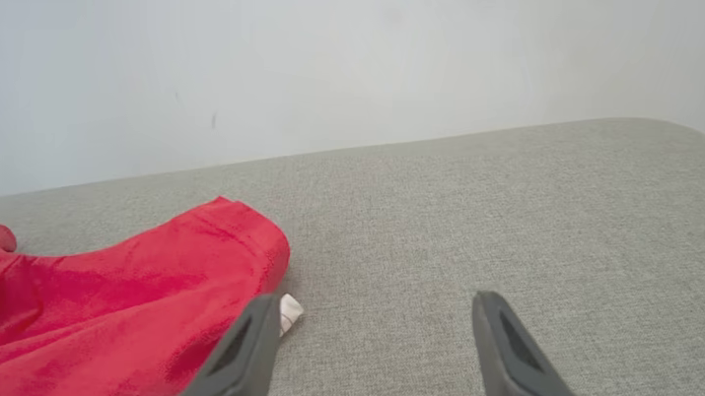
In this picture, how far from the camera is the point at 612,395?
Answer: 0.173 m.
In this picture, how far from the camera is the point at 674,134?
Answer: 0.420 m.
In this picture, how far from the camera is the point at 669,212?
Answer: 0.288 m.
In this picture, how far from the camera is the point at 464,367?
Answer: 0.194 m.
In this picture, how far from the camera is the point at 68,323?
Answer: 0.235 m.
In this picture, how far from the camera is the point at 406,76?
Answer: 0.623 m.
